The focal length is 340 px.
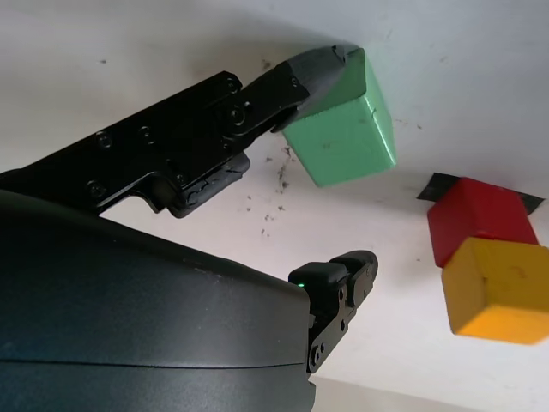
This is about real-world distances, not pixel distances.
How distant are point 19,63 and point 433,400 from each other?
767 millimetres

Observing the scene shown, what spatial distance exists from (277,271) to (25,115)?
0.856ft

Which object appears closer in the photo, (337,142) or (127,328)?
(127,328)

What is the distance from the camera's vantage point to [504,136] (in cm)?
20.6

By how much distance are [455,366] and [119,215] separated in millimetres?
502

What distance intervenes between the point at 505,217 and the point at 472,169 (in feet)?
0.124

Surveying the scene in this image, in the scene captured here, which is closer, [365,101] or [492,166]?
[365,101]

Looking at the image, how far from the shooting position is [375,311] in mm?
406

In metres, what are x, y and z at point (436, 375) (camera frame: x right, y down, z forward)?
(0.245, 0.268, 0.531)

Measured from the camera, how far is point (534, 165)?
0.218 meters

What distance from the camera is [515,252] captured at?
199 millimetres

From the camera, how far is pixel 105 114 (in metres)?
0.231

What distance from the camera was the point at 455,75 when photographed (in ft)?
0.598

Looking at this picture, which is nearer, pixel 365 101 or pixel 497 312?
pixel 365 101

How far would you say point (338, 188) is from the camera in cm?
26.2

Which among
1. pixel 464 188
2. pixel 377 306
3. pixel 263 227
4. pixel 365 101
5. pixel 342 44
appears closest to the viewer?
pixel 365 101

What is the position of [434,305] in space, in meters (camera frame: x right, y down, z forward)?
(0.170, 0.109, 0.373)

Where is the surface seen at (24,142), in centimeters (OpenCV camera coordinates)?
(-20.0, -5.0, 25.9)

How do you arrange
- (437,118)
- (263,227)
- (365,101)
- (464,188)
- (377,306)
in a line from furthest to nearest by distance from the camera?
1. (377,306)
2. (263,227)
3. (464,188)
4. (437,118)
5. (365,101)

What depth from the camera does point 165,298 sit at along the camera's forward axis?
0.200 ft

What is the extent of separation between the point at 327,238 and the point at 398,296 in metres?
0.127

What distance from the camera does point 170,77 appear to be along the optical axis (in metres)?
0.205

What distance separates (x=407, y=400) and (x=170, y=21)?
0.749 metres
